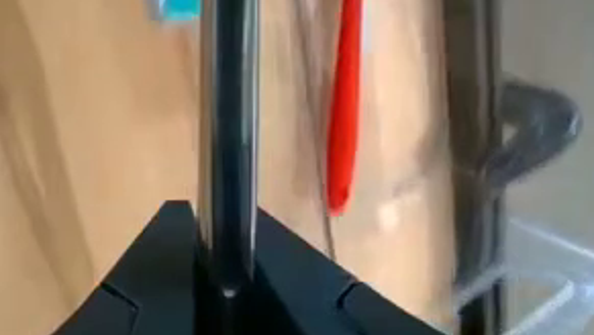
(1) Looking at this photo, what's the depth of the slim metal utensil at (223, 3)?
Solution: 80mm
(2) What's the range from the camera to point (505, 141)?
Solution: 391mm
(3) For point (5, 278) and point (237, 92), how much farther from the camera is the first?
Solution: 160mm
(4) Of point (205, 252) and point (33, 201), which is a longer way from the camera?
Solution: point (33, 201)
